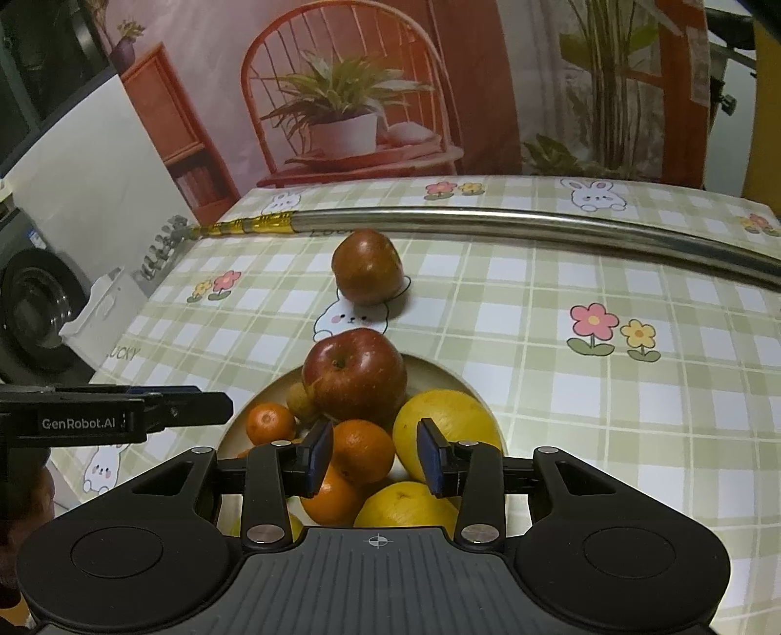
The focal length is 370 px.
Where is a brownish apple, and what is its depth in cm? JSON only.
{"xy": [367, 269], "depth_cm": 29.5}
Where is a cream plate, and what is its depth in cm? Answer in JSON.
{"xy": [442, 372], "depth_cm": 23.4}
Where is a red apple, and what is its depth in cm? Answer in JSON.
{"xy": [354, 374], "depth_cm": 21.0}
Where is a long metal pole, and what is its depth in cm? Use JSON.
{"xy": [537, 220], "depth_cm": 31.2}
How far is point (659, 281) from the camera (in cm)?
25.4
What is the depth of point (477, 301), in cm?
30.2
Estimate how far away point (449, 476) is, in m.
0.096
